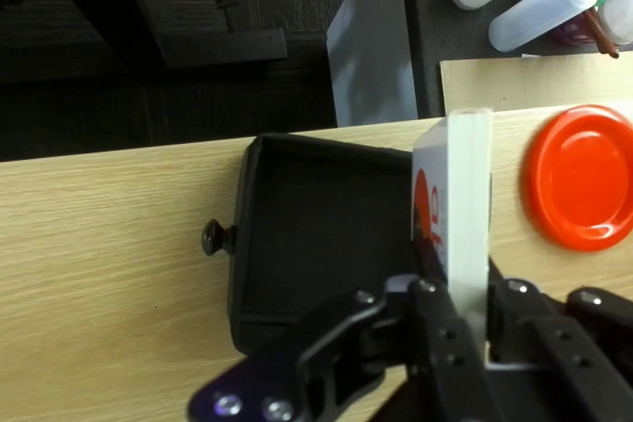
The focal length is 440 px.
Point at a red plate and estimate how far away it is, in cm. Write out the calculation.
Position in the image: (587, 163)
Edge pixels: (587, 105), (587, 250)
Span in pixels = 250 − 105 = 145 px
Actual span ≈ 13.1 cm
Distance from the camera = focal length × actual span / span in pixels = 440 × 13.1 / 145 = 39.8 cm
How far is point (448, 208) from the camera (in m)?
0.134
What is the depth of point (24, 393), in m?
0.282
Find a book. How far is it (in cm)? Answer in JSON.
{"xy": [452, 148], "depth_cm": 13.1}
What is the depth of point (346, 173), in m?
0.334
